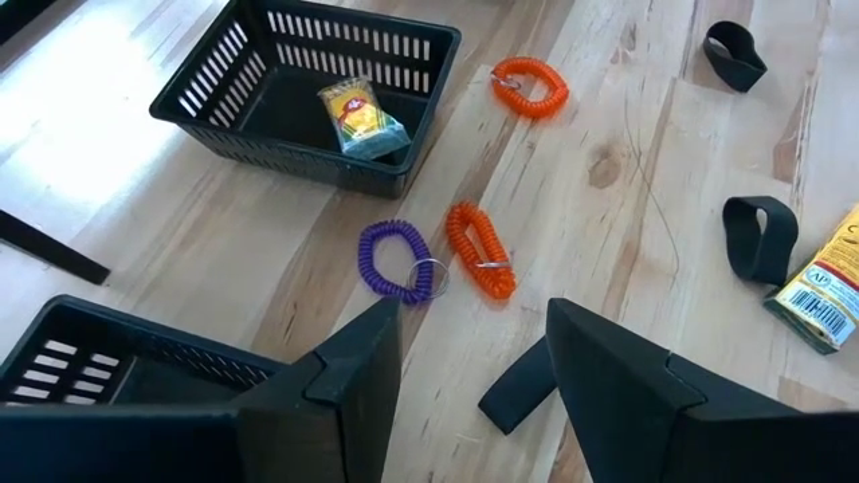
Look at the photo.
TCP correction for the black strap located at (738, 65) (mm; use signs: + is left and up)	-202, +71
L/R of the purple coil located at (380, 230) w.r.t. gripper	left
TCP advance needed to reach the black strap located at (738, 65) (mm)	227
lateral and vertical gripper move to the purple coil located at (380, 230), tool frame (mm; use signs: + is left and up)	+42, -25
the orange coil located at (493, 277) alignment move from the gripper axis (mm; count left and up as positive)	-23, -43
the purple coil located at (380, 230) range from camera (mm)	260
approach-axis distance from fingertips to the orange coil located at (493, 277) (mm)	123
